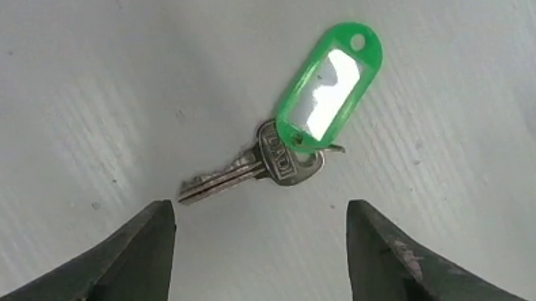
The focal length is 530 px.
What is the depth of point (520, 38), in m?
0.186
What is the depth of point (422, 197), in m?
0.194
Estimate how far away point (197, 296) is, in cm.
19.2
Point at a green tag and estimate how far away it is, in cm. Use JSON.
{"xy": [343, 64], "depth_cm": 18.1}
